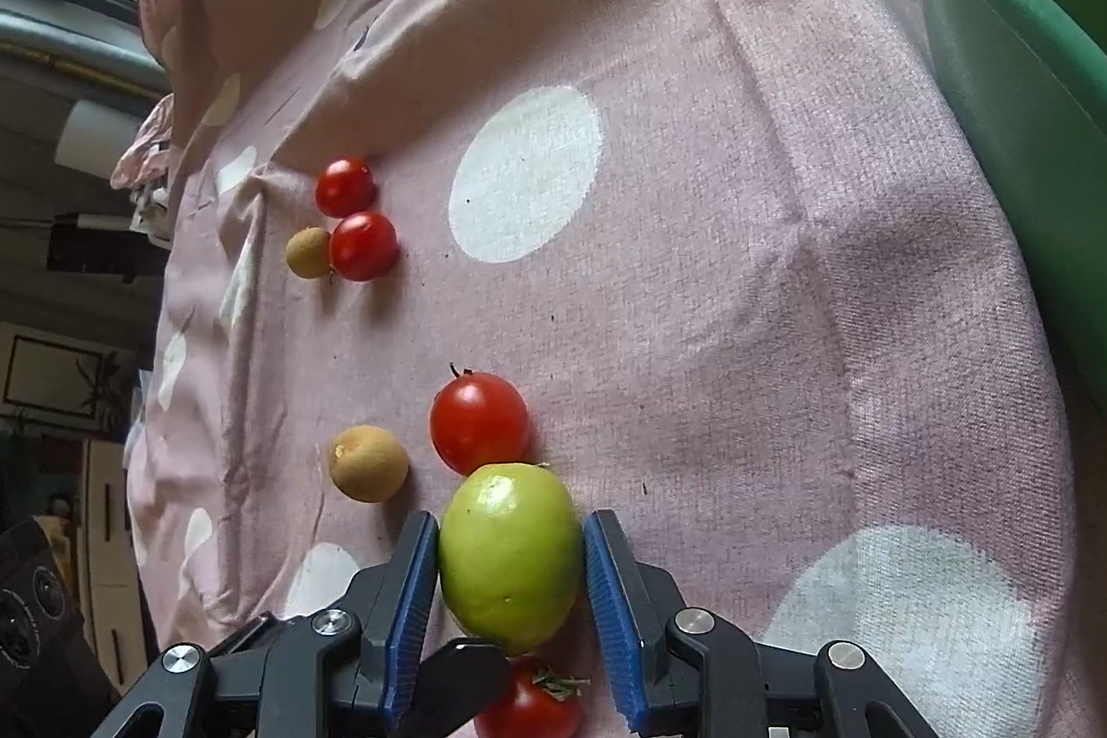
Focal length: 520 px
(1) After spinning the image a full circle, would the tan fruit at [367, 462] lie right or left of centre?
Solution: left
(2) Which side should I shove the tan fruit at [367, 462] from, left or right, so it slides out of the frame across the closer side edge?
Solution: right
